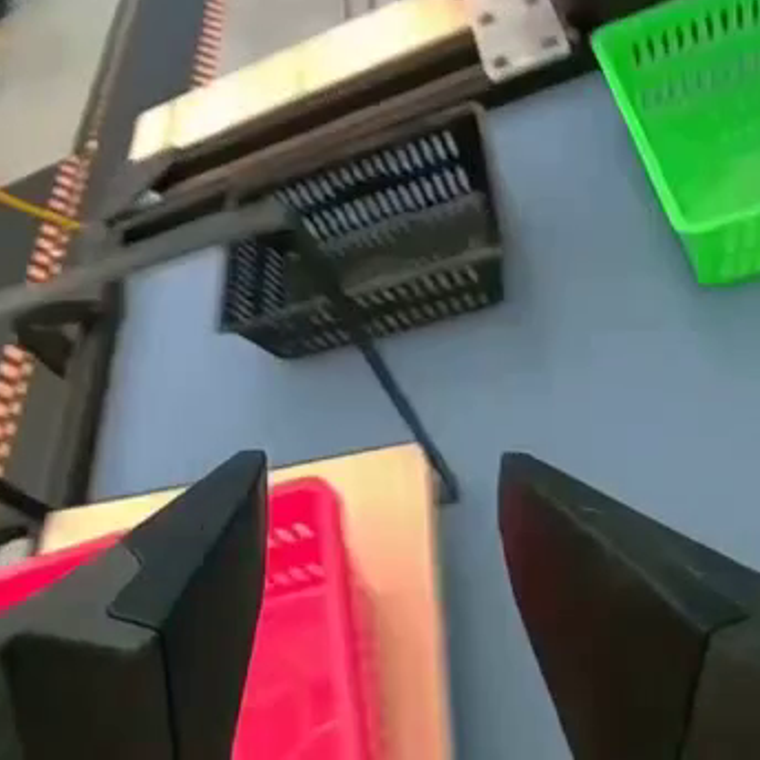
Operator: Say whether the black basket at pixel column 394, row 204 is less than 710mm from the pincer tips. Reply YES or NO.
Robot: YES.
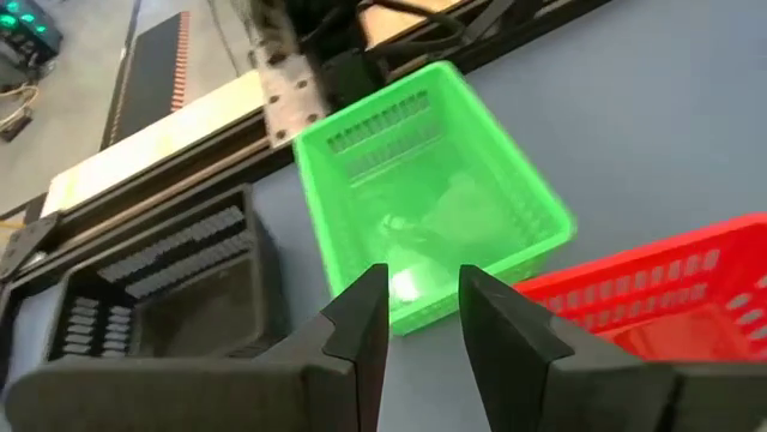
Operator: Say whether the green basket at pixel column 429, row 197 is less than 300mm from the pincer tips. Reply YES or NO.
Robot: YES.
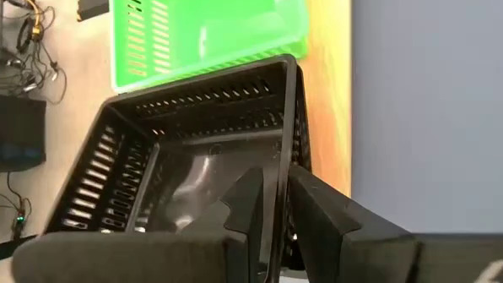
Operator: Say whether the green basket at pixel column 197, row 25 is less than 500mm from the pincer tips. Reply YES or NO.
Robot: YES.
